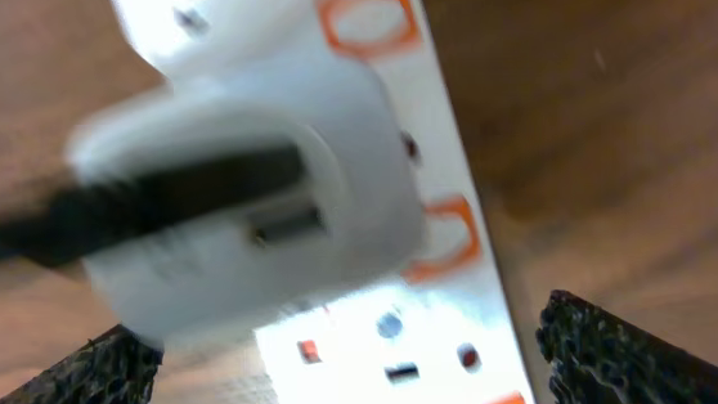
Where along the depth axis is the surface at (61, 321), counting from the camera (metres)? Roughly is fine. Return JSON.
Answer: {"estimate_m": 0.15}
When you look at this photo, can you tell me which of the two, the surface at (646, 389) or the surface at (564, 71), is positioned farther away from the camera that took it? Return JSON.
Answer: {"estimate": "surface at (564, 71)"}
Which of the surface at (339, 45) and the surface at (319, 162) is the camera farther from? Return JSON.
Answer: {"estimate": "surface at (339, 45)"}
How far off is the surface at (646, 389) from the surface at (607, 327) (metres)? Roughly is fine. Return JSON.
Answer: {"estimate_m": 0.01}
